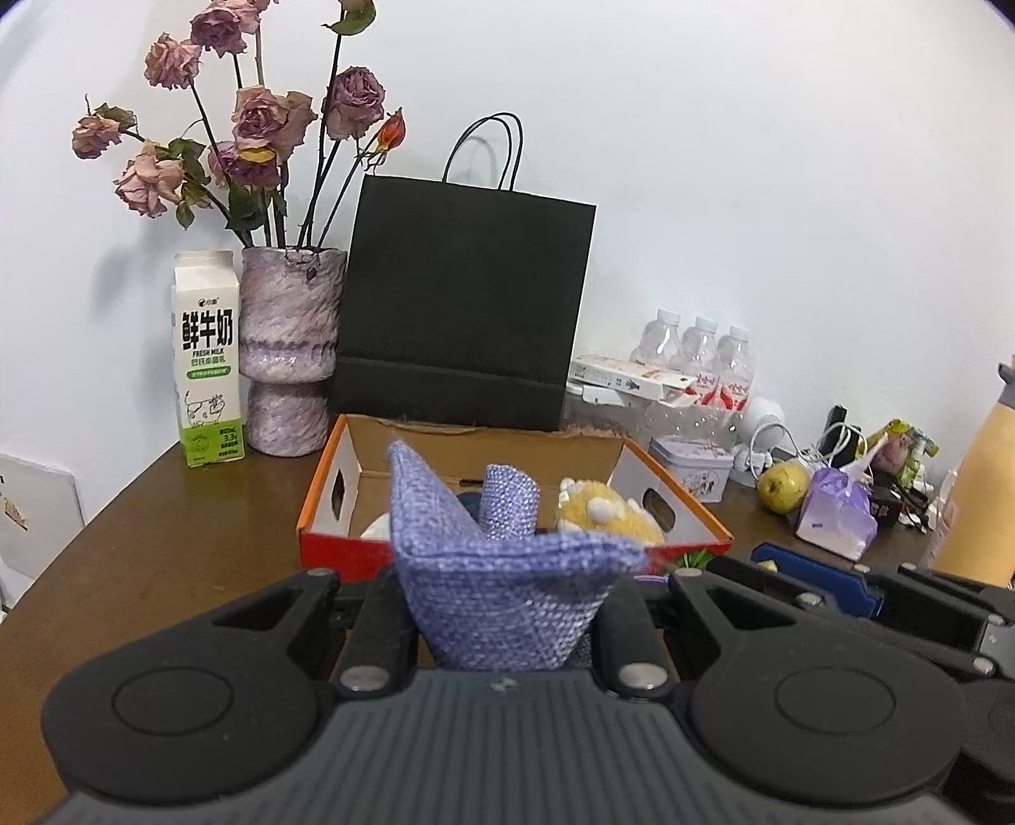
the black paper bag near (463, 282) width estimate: 0.26 m
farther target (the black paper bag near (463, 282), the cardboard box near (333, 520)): The black paper bag
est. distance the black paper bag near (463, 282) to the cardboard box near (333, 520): 0.28 m
